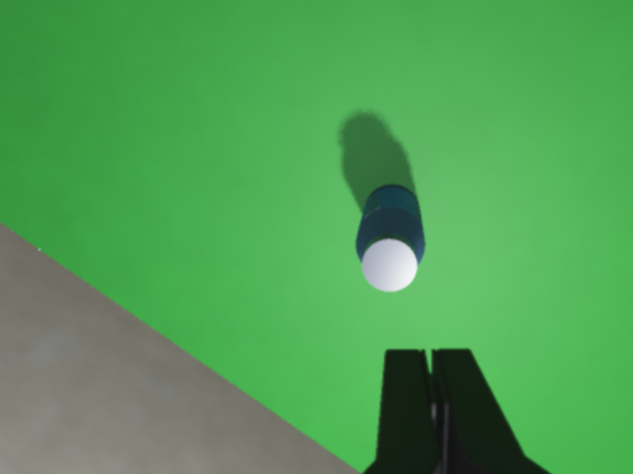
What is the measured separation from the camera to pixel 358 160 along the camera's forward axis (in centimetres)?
43.7

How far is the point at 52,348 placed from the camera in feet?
2.857

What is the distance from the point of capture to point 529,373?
464 millimetres

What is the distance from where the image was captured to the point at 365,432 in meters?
0.498

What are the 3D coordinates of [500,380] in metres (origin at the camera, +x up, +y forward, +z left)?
(-0.117, 0.469, -0.150)

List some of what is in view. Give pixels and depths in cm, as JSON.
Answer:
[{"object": "bottle", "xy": [390, 238], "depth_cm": 31.6}]

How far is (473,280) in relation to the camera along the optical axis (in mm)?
449

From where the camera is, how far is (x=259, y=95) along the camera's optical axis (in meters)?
0.435

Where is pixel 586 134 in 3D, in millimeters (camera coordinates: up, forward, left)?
(75, 409, -196)

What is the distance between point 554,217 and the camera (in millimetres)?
428

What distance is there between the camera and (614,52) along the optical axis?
0.392m
